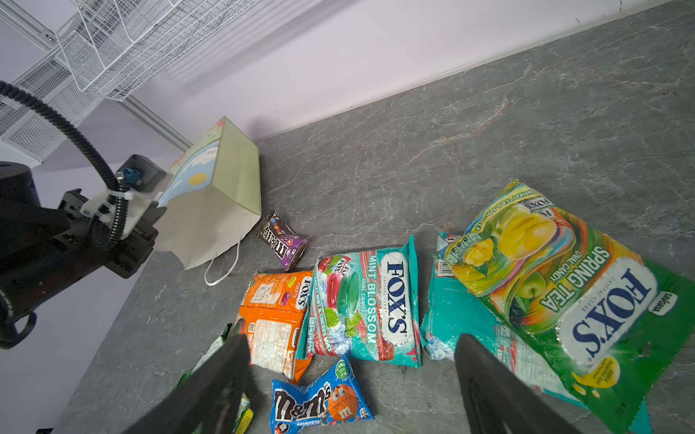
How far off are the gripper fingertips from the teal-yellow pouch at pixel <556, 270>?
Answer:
roughly 19.9 centimetres
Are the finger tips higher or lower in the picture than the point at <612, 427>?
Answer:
higher
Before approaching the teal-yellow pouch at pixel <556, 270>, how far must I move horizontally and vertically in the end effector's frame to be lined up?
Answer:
16.8 centimetres to the right and 4.2 centimetres down
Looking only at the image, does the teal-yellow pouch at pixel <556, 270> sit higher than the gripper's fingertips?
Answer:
yes
